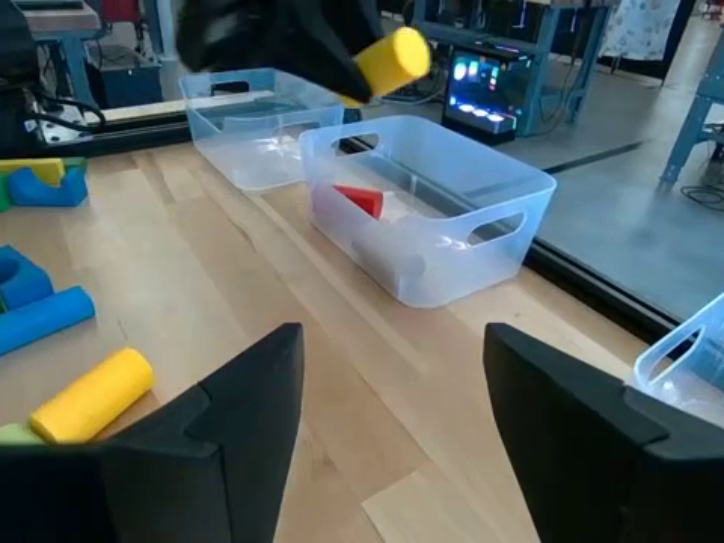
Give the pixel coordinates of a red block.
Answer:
(356,195)

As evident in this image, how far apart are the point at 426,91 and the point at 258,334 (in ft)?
12.614

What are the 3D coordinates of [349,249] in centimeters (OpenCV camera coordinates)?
(-1.2, -1.9, 42.4)

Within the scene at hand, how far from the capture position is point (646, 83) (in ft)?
16.495

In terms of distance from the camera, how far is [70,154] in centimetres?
57.2

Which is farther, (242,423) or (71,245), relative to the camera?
(71,245)

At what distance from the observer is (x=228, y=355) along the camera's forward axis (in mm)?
324

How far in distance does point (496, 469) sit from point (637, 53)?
6.010 m

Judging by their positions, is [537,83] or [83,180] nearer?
[83,180]

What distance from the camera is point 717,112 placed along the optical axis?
3.143m

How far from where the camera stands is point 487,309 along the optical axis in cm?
37.9

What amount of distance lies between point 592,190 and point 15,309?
293.4 cm

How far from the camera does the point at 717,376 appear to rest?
0.314 metres

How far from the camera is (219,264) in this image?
411 mm

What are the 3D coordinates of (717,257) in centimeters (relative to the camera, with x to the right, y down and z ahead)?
(159.0, -6.4, 223.2)

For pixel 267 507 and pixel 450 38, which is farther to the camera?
pixel 450 38

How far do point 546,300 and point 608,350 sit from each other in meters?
0.061

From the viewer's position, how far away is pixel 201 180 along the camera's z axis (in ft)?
1.794
